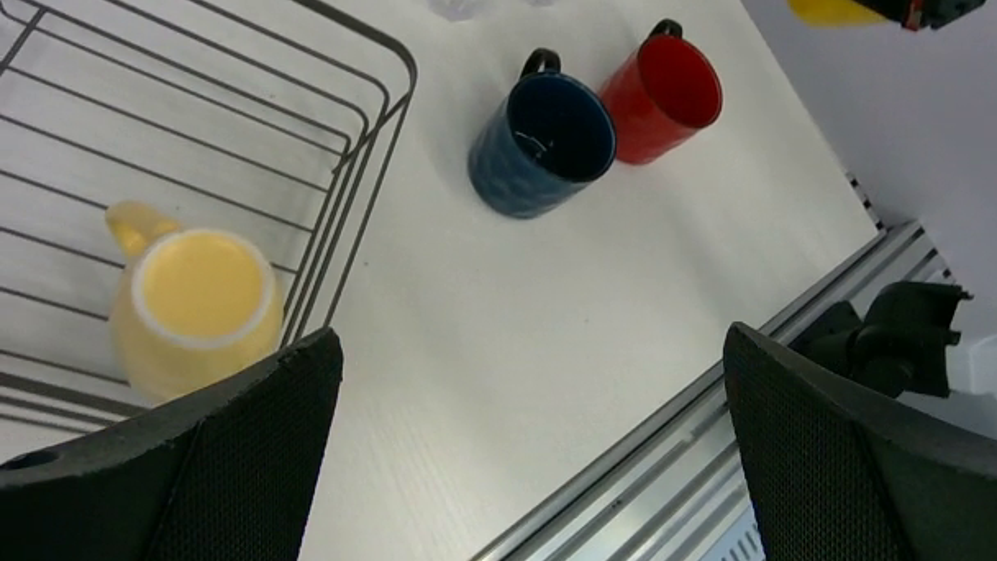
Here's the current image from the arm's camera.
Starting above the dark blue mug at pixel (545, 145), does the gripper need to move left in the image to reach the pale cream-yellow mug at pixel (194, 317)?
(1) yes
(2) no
1
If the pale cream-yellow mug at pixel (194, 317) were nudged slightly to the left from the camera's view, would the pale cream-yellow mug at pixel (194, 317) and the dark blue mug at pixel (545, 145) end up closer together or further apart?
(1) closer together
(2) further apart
2
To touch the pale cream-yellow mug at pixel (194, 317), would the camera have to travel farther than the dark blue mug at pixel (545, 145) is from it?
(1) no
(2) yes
1
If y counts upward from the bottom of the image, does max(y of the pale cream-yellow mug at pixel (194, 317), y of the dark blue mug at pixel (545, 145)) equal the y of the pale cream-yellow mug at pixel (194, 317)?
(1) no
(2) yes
1
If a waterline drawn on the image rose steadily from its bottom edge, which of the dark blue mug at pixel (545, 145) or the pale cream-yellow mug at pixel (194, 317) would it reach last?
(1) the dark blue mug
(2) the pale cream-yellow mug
1
